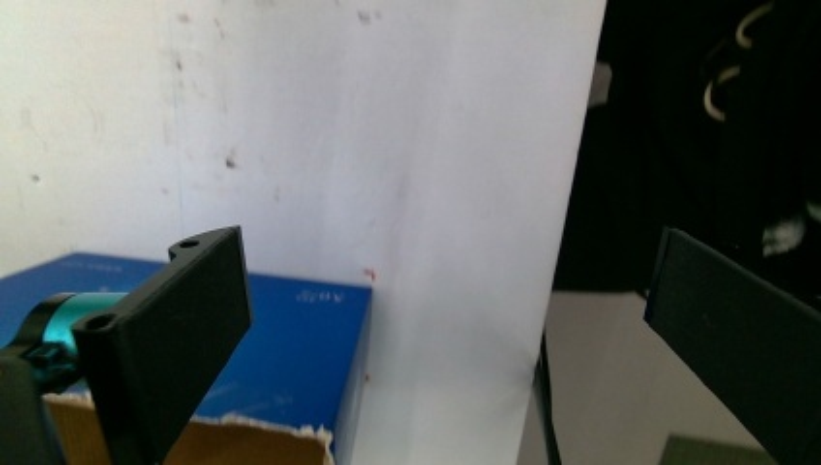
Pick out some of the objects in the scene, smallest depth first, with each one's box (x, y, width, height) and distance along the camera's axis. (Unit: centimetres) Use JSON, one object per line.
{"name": "blue box", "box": [0, 254, 372, 211], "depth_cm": 23.0}
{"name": "black bag", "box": [554, 0, 267, 294], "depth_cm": 36.7}

